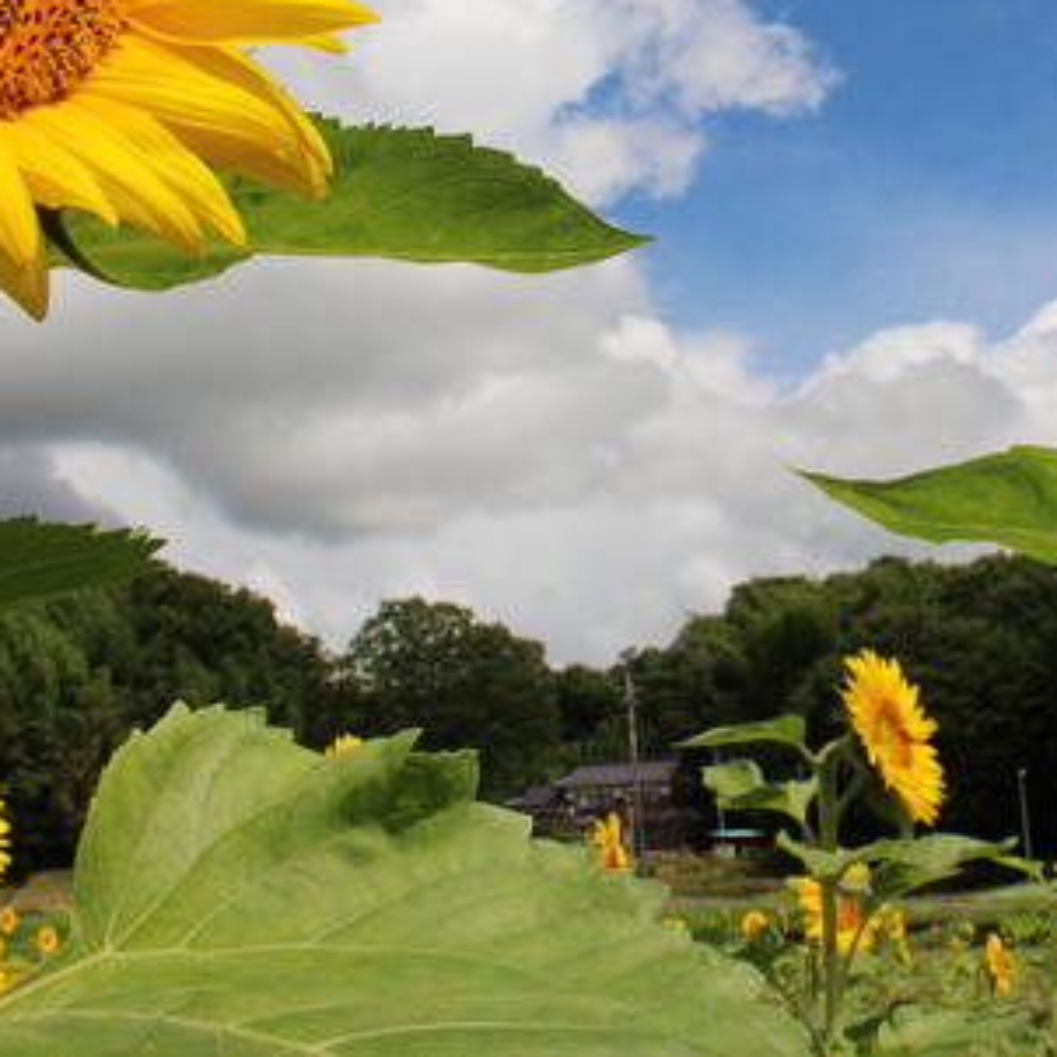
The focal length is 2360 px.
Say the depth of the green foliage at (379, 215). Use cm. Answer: Maybe 56 cm.
